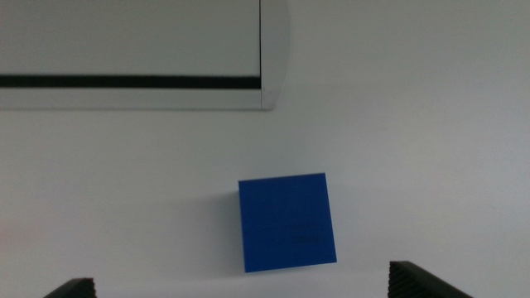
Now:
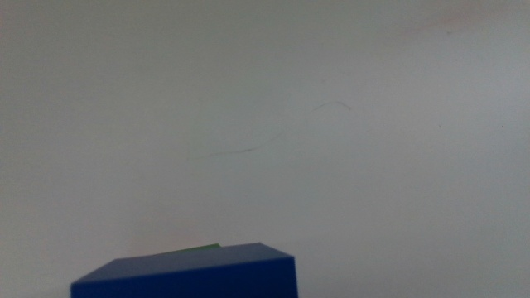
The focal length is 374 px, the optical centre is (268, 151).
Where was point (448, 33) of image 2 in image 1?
out of view
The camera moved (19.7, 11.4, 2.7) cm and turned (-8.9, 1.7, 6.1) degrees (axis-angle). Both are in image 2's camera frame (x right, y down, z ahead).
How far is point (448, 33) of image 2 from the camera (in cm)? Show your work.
Match in image 1: out of view, so can't triangulate
Depth by eye ≈ 22.6 cm
